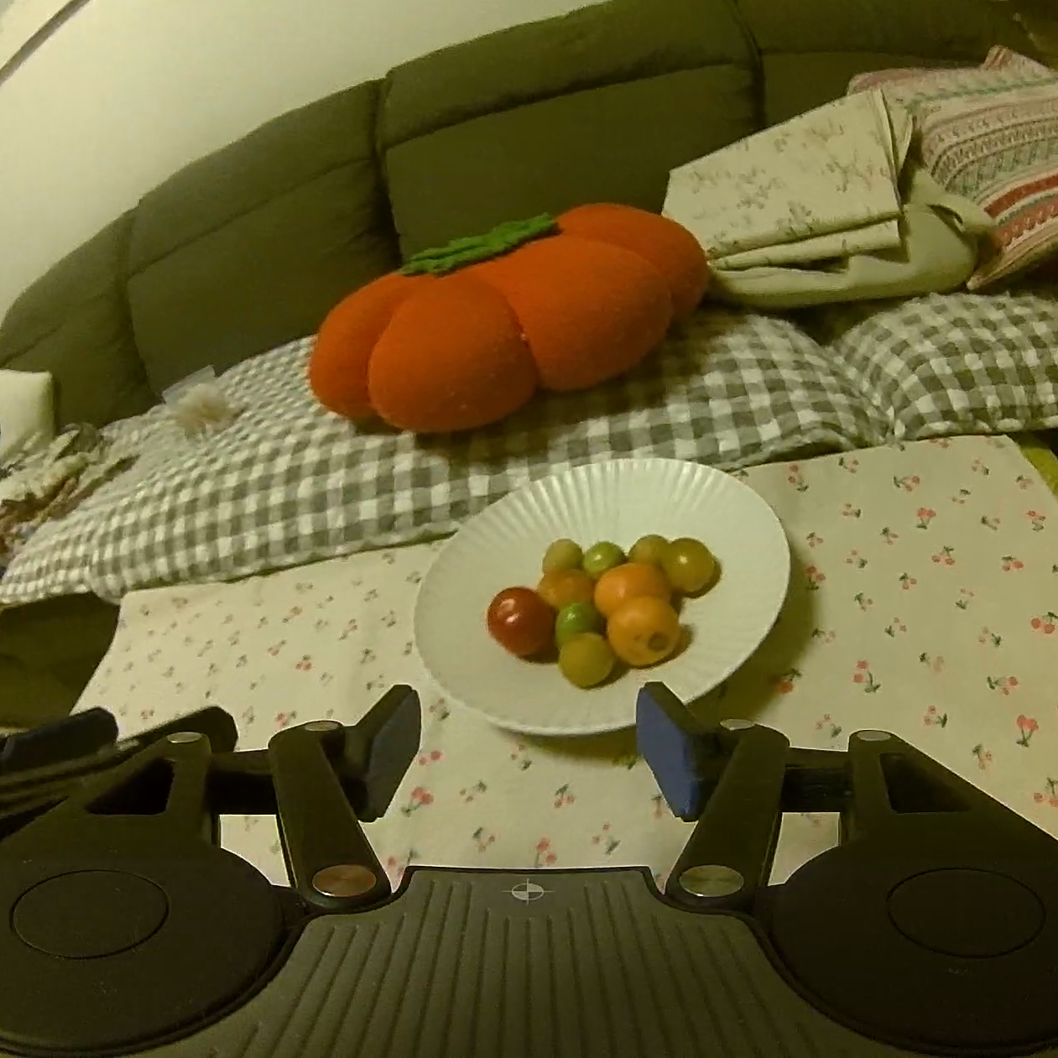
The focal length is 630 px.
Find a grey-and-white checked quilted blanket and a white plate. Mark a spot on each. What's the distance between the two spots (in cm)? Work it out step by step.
Grey-and-white checked quilted blanket: pixel (293, 484), depth ≈ 51.2 cm
White plate: pixel (619, 499), depth ≈ 40.7 cm
Gap across the image ≈ 26.3 cm
Depth gap = 51.2 - 40.7 = 10.5 cm
Straight-line distance = sqrt(gap across the image^2 + depth gap^2) = sqrt(26.3^2 + 10.5^2) = 28.3 cm
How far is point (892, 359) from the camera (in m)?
0.430
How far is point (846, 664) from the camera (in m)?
0.286
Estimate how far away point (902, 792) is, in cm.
7.4
